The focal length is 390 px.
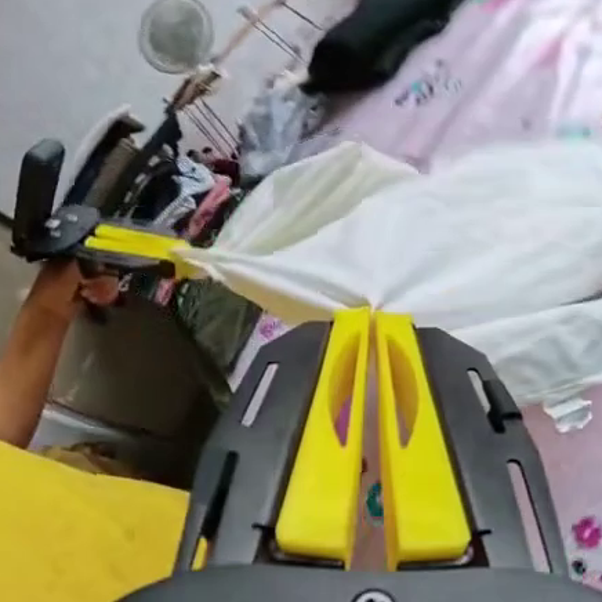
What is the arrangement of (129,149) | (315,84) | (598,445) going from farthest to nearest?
(315,84) > (129,149) > (598,445)

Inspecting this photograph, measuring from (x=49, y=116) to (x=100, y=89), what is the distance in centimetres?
26.7

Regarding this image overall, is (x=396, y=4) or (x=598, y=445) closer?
(x=598, y=445)

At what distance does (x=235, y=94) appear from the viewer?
5.652 feet

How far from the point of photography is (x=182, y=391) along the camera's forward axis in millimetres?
2302

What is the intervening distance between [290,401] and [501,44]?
0.893 m

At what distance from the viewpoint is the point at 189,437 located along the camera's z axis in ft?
7.460

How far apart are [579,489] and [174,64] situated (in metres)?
1.315

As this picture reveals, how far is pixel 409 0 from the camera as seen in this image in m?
0.850

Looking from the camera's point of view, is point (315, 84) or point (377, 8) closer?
point (377, 8)

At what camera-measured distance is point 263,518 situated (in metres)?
0.062

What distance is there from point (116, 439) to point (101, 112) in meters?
1.761

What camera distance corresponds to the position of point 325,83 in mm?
1079

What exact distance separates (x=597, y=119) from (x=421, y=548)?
59.7cm

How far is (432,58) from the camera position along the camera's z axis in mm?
814

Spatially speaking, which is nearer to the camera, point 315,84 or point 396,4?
point 396,4

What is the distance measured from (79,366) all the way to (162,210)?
1.497 m

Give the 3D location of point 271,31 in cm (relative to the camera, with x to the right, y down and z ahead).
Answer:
(-18.2, -126.9, 159.7)

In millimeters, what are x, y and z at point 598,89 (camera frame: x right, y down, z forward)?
(433, -328, 419)

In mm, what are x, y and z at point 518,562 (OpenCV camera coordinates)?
(34, 44, 48)

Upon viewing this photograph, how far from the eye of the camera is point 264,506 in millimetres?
64

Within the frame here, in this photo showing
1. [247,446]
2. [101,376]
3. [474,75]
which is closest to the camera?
[247,446]

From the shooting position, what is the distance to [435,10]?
865 millimetres
